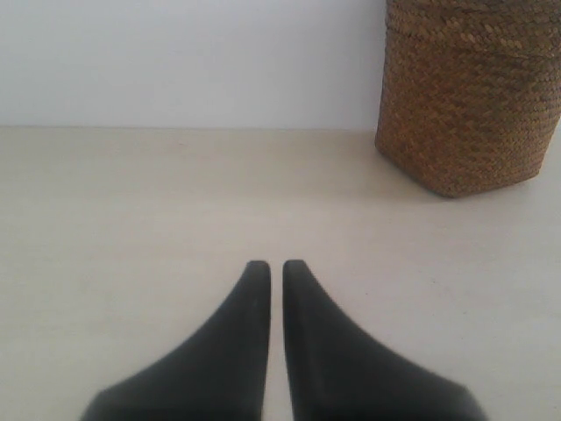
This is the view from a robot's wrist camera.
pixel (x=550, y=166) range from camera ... 0.609 meters
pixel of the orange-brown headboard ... orange-brown headboard not found
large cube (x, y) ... not visible
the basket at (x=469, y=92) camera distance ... 0.442 meters
